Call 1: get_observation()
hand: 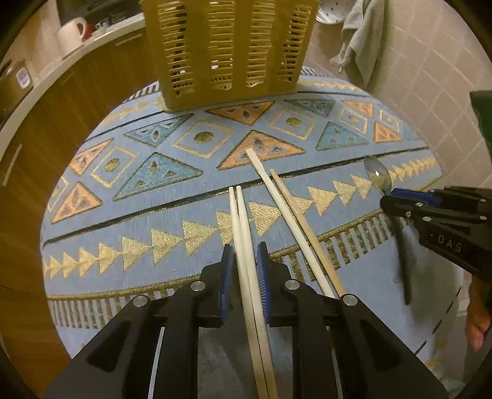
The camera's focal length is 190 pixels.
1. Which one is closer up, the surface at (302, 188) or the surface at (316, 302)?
the surface at (316, 302)
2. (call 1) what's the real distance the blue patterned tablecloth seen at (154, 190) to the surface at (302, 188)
approximately 12.8 cm
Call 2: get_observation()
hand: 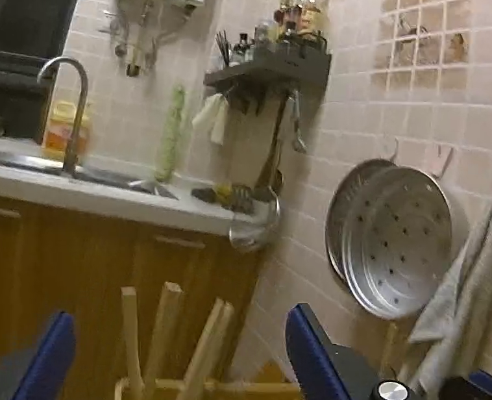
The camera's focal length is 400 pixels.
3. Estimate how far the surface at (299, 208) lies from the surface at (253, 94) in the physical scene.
approximately 43.7 cm
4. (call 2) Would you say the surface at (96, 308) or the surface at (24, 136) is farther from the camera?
the surface at (24, 136)
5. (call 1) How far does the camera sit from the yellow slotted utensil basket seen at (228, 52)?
approximately 14.8 cm
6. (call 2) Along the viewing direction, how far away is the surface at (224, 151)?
approximately 149.1 cm
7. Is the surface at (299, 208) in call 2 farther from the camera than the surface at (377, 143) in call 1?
yes
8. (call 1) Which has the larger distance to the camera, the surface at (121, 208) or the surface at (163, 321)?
the surface at (121, 208)
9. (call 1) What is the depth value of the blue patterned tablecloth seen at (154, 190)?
approximately 14.9 cm
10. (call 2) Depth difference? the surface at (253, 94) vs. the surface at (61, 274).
approximately 32.9 cm
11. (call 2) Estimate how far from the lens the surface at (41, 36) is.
approximately 133.5 cm
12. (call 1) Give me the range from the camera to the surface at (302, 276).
approximately 12.6 cm
